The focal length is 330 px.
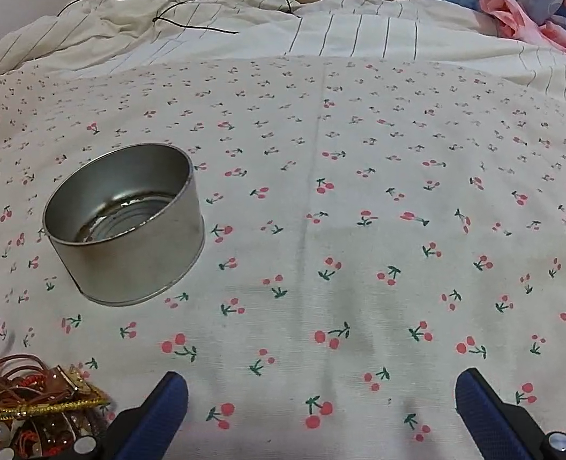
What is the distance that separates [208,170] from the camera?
265 mm

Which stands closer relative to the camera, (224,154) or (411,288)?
(411,288)

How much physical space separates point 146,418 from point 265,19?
0.809m

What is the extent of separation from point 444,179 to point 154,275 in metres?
0.208

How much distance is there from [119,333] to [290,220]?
0.123 meters

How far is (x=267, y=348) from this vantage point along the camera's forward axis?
15.1cm

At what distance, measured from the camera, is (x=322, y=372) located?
0.140m

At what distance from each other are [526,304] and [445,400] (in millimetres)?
83

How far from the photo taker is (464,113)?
31.9 centimetres

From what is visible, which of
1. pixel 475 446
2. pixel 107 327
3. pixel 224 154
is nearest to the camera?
pixel 475 446

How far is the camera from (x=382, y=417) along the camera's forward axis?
121 millimetres

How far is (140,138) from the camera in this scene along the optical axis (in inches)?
12.21

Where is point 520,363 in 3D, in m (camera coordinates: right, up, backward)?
(0.124, -0.066, -0.129)

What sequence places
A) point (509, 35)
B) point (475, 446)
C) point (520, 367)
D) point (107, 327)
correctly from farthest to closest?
point (509, 35) → point (107, 327) → point (520, 367) → point (475, 446)

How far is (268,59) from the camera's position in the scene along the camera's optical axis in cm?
45.7

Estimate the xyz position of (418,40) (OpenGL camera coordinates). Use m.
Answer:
(0.238, 0.372, -0.515)

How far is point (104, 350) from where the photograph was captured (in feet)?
0.505

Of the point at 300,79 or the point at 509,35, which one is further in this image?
the point at 509,35

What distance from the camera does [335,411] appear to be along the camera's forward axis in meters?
0.124

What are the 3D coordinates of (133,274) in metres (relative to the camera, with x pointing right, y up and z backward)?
(-0.081, -0.021, -0.165)

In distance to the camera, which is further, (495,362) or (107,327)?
(107,327)

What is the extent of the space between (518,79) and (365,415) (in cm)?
61.6

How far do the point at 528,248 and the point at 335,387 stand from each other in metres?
0.158
